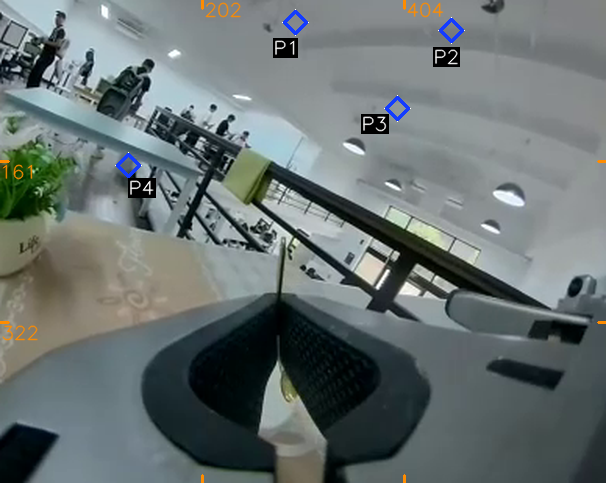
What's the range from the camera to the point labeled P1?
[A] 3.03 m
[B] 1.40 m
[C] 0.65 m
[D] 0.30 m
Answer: A
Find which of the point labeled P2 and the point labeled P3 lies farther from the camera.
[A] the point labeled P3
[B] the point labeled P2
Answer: A
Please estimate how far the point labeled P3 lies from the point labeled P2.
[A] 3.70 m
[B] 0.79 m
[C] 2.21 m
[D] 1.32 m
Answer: C
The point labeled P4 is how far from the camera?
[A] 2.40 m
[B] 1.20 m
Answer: A
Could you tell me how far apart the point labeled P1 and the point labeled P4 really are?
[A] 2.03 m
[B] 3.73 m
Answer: B
